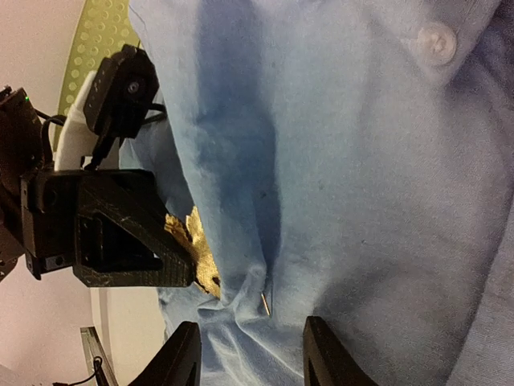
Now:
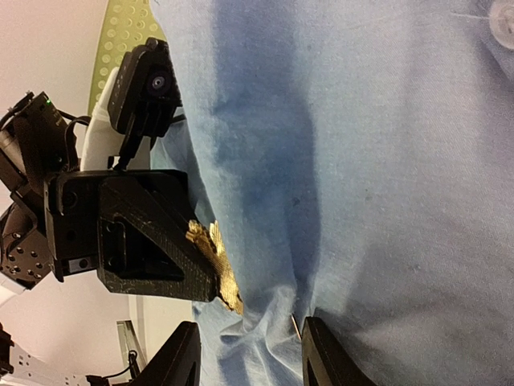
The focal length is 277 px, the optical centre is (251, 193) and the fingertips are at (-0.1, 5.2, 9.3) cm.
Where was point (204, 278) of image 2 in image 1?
[182, 265]
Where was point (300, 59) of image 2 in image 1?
[266, 75]
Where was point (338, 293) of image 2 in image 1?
[300, 271]
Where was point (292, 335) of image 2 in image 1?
[263, 312]
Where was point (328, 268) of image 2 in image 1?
[291, 249]
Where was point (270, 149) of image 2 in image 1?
[241, 152]
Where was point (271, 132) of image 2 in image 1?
[242, 137]
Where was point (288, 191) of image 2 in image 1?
[256, 186]
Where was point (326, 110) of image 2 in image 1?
[287, 117]
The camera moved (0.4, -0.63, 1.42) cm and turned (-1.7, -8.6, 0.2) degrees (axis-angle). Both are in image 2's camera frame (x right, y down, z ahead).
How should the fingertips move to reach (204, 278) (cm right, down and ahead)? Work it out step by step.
In image 1: (182, 265)
Lens distortion: small
Corrected for the turn = (182, 265) rotated by (1.7, 8.6, -0.2) degrees = (225, 255)
Shift in y = 255 − 278 = -23 px
Pixels from centre = 255 − 193 = 62 px
Depth = (focal length × move down − pixels from centre × move ahead) ÷ shift = (277 × (-0.63) − 62 × 1.42) ÷ (-23) = (-174.51 − 88.04) ÷ (-23) = -262.55 ÷ (-23) = 11.4 cm
Right of the camera ≈ -2.0 cm
Down from the camera ≈ 3.7 cm
From the fingertips = (right, down, depth) − fingertips = (-2.0, 3.7, 11.4) − (-0.1, 5.2, 9.3) = (-1.9, -1.5, 2.1) cm
Between the fingers? no
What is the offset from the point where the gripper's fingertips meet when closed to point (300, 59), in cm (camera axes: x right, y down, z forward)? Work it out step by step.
In image 1: (266, 75)
Lens distortion: too large to triangulate
Estimated depth ≈ 8.6 cm
Right of the camera ≈ 1.7 cm
Down from the camera ≈ -4.5 cm
From the fingertips = (right, down, depth) − fingertips = (1.7, -4.5, 8.6) − (-0.1, 5.2, 9.3) = (1.8, -9.7, -0.7) cm
Between the fingers? no
